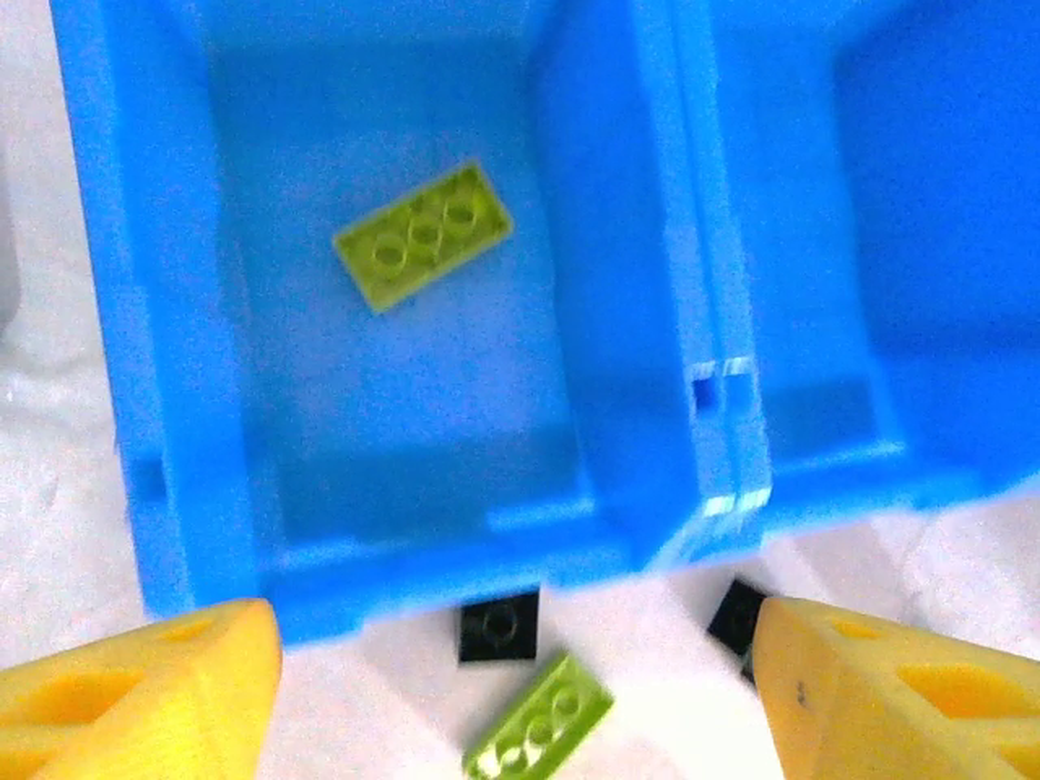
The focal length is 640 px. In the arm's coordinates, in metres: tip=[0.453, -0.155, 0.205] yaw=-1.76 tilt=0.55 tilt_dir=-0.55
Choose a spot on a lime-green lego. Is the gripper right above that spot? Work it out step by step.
Lime-green lego: pixel (416, 239)
Going straight down, the gripper lands at: (423, 498)
Offset right in the picture ≈ -0.005 m
Offset up in the picture ≈ 0.104 m
Picture right, in the arm's axes = (cos(yaw), sin(yaw)) = (cos(-1.76), sin(-1.76)) = (-0.188, -0.982)
Picture up, in the arm's axes = (-sin(yaw), cos(yaw)) = (0.982, -0.188)
Move = offset right · picture right + offset up · picture up = -0.005 · (-0.188, -0.982) + 0.104 · (0.982, -0.188) = (0.103, -0.015) m
New position = tip + move = (0.453, -0.155) + (0.103, -0.015) = (0.556, -0.170) m
Distance to move = √(0.103² + (-0.015)²) = 0.104 m
Lined up (within 0.02 m)? 0.104 ≥ 0.02, so no
